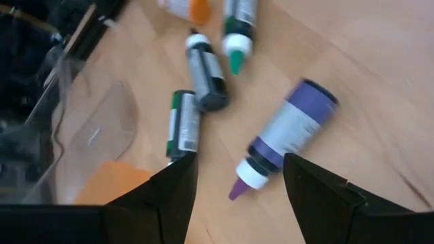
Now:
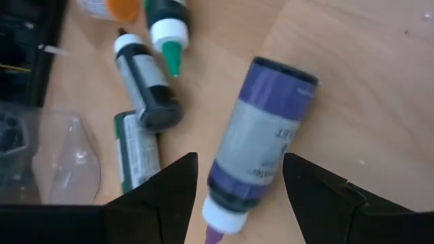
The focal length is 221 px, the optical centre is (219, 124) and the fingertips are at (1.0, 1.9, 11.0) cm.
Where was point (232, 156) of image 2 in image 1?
[272, 135]
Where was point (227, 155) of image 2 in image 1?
[269, 134]
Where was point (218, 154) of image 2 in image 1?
[261, 133]
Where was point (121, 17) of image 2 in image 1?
[196, 20]
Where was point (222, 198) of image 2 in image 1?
[256, 161]
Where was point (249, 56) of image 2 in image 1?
[295, 76]
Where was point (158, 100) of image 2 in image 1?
[217, 88]
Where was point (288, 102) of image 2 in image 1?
[318, 110]
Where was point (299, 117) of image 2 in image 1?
[321, 122]
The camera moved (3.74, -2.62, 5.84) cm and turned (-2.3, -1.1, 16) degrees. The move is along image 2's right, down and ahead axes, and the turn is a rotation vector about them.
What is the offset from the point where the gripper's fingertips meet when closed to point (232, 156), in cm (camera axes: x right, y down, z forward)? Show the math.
Same point in image 1: (272, 135)
Lens distortion: small
Corrected for the turn = (272, 135) rotated by (2.3, 1.1, -16) degrees = (276, 111)
Shift in y = 111 − 156 = -45 px
Pixels from centre = 111 − 124 = -13 px
Depth = (focal length × move down − pixels from centre × move ahead) / shift = (221 × (-2.62) − (-13) × 5.84) / (-45) = (-579.02 − (-75.92)) / (-45) = -503.1 / (-45) = 11.2 cm
Right of the camera = (x − centre x) × depth / focal length = (232 − 219) × 11.2 / 221 = 0.7 cm
Down from the camera = (y − centre y) × depth / focal length = (156 − 124) × 11.2 / 221 = 1.6 cm
From the fingertips = (right, down, depth) − fingertips = (0.7, 1.6, 11.2) − (1.0, 1.9, 11.0) = (-0.3, -0.3, 0.2) cm
Between the fingers? yes
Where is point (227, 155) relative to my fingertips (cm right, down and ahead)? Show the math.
Same point in image 1: (269, 134)
Lens distortion: small
Corrected for the turn = (269, 134) rotated by (2.3, 1.1, -16) degrees = (273, 110)
Shift in x = 273 − 227 = 46 px
Pixels from centre = 273 − 219 = 54 px
Depth = (focal length × move right − pixels from centre × move ahead) / shift = (221 × 3.74 − 54 × 5.84) / 46 = (826.54 − 315.36) / 46 = 511.18 / 46 = 11.1 cm
Right of the camera = (x − centre x) × depth / focal length = (227 − 219) × 11.1 / 221 = 0.4 cm
Down from the camera = (y − centre y) × depth / focal length = (155 − 124) × 11.1 / 221 = 1.6 cm
From the fingertips = (right, down, depth) − fingertips = (0.4, 1.6, 11.1) − (1.0, 1.9, 11.0) = (-0.6, -0.3, 0.1) cm
Between the fingers? yes
